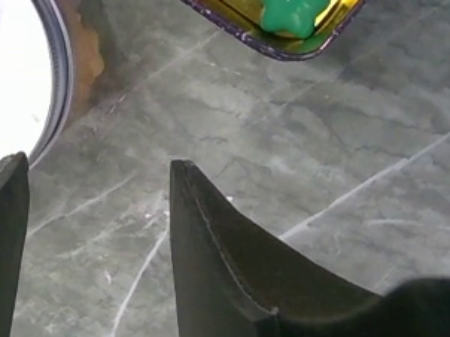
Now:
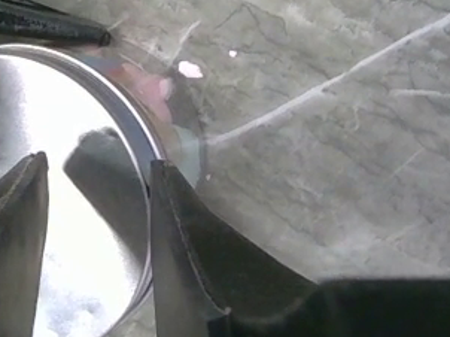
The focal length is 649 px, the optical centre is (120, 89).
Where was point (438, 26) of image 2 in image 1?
[396, 168]
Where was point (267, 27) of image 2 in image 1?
[256, 176]
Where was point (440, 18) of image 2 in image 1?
[396, 162]
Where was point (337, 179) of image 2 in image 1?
hidden
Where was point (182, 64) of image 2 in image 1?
hidden
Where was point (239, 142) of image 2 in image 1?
hidden
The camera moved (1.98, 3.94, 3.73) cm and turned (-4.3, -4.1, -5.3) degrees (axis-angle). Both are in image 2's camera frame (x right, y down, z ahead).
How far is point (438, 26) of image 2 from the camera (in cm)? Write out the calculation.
Match in image 1: (396, 168)
Lens distortion: small
With the camera's turn undone = (396, 168) rotated by (4.3, 4.1, 5.3) degrees = (444, 149)
Shift in y = 149 - 26 = 123 px
Pixels from centre = 149 - 89 = 60 px
Depth = (focal length · move down - pixels from centre · move ahead) / shift = (649 · 3.94 - 60 · 3.73) / 123 = (2557.06 - 223.8) / 123 = 2333.26 / 123 = 19.0 cm
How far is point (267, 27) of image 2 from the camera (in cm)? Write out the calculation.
Match in image 1: (256, 176)
Lens distortion: small
With the camera's turn undone = (256, 176) rotated by (4.3, 4.1, 5.3) degrees = (297, 142)
Shift in y = 142 - 27 = 115 px
Pixels from centre = 142 - 89 = 53 px
Depth = (focal length · move down - pixels from centre · move ahead) / shift = (649 · 3.94 - 53 · 3.73) / 115 = (2557.06 - 197.69) / 115 = 2359.37 / 115 = 20.5 cm
